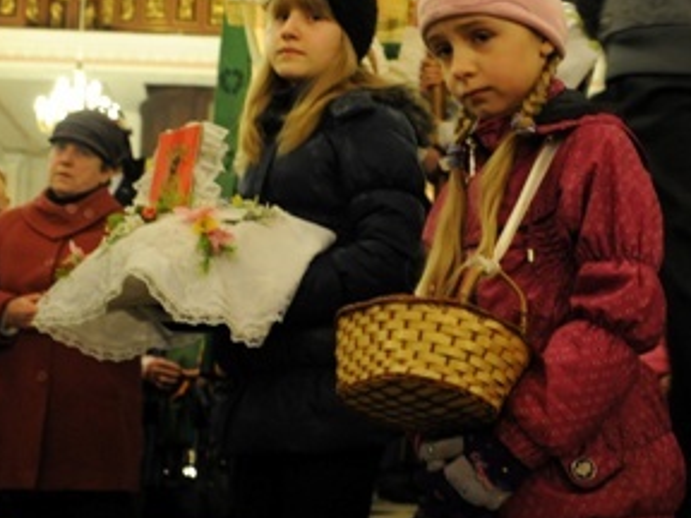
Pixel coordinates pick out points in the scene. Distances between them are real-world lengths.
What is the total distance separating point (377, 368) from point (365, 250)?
2.77 feet

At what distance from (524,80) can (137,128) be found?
15.5 m

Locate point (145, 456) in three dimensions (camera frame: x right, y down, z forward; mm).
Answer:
(-758, 754, 3927)

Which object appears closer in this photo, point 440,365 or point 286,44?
point 440,365

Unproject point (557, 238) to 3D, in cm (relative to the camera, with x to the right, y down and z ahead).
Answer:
(29, -3, 135)

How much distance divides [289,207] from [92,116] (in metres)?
1.69

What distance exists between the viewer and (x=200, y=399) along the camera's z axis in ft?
12.7

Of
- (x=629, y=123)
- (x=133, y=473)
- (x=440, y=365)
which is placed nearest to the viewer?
(x=440, y=365)

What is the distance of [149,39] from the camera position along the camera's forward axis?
14.2 metres

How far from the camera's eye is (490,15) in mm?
1412

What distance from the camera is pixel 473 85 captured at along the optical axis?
1.43m

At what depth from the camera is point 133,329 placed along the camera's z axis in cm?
210

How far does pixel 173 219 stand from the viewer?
1795mm

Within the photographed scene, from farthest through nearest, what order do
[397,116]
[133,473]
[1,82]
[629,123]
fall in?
[1,82] → [133,473] → [397,116] → [629,123]

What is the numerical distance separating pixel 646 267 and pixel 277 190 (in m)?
0.98

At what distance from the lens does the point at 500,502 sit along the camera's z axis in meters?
1.22

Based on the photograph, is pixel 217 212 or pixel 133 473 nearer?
pixel 217 212

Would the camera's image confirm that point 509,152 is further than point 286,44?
No

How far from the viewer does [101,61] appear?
14.1m

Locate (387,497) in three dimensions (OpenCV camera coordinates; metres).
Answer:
(0.19, 1.04, 4.41)

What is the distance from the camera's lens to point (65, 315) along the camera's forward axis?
1854 mm

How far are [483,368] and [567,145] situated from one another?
16.0 inches

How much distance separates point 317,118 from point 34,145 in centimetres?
1714
